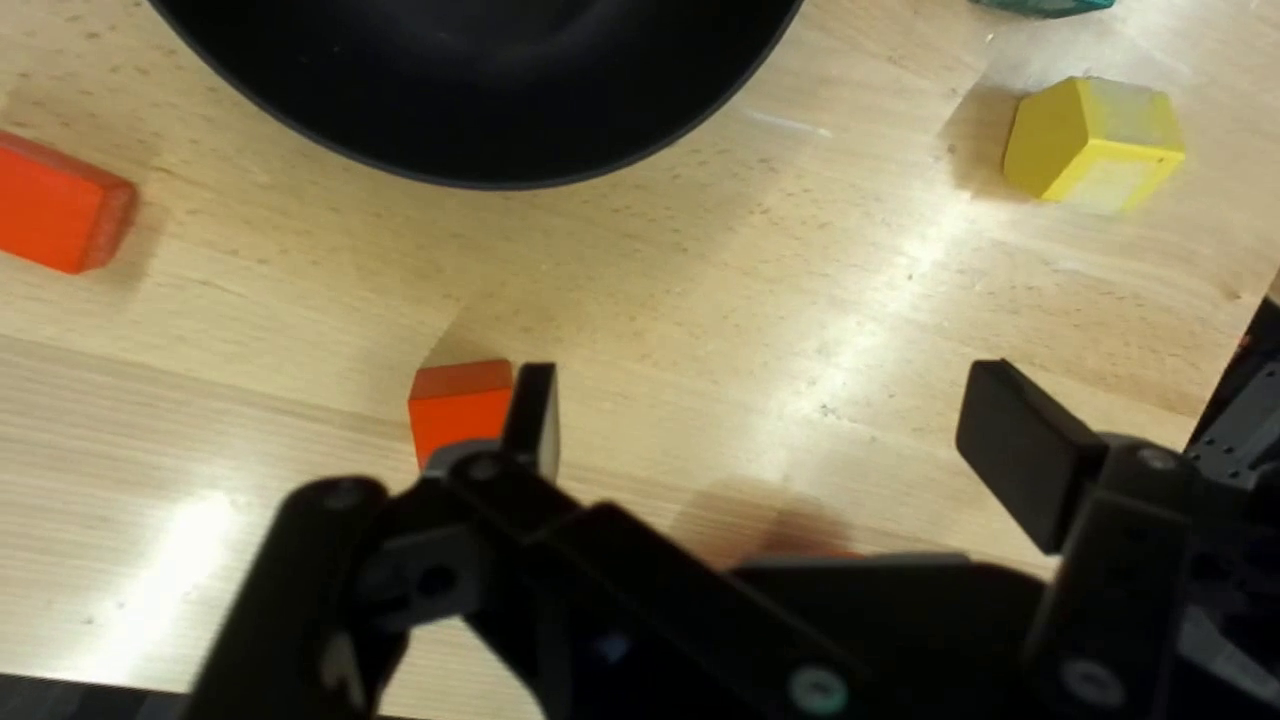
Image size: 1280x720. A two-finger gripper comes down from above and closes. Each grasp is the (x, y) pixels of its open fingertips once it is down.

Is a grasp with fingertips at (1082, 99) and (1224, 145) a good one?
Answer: No

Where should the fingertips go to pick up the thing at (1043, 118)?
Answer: [[1022, 254], [1083, 22]]

